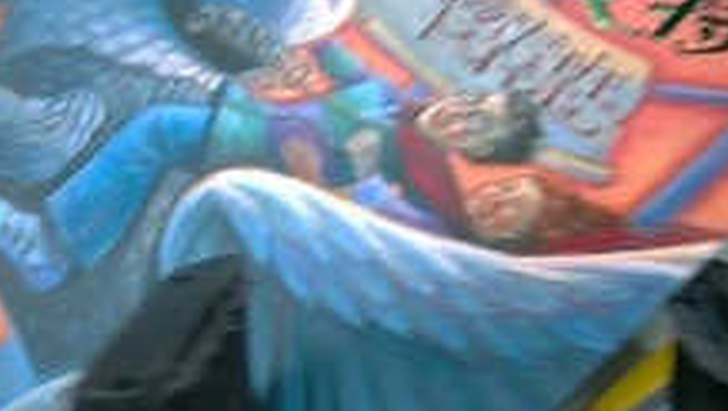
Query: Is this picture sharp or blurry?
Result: Quite blurry and soft.
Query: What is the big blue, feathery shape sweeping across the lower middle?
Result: It is a painted wing with pale blue feathers, part of the illustration.
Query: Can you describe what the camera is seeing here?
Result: The camera is very close to a colourful fantasy illustration, which looks like a book cover, seen at a tilt. It shows two people riding a winged creature, with a parchment-like sheet and an orange-red background behind them. Dark gripper fingers poke into view along the bottom and right edges.
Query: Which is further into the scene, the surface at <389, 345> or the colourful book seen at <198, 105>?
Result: colourful book seen at <198, 105>
